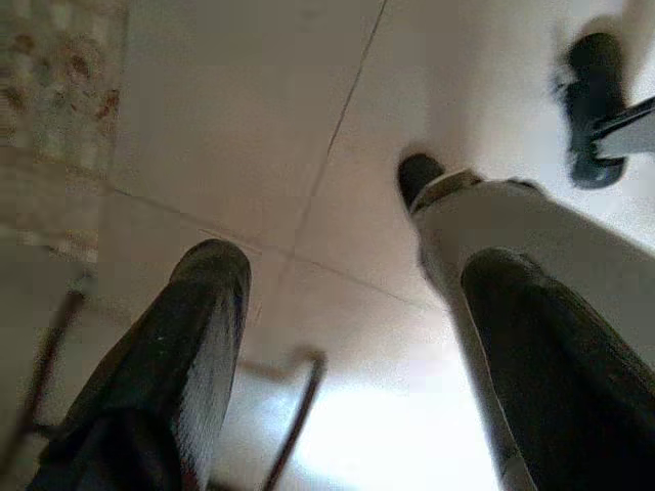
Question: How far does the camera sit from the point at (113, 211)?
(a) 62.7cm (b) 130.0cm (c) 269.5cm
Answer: (a) 62.7cm

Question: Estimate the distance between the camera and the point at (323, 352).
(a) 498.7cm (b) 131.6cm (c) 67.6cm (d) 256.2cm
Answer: (c) 67.6cm

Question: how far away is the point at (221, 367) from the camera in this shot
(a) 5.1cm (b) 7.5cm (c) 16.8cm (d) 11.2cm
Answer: (b) 7.5cm

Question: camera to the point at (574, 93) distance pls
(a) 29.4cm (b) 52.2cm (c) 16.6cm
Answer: (b) 52.2cm

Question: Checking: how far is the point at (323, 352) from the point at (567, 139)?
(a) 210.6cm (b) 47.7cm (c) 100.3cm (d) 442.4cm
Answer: (b) 47.7cm

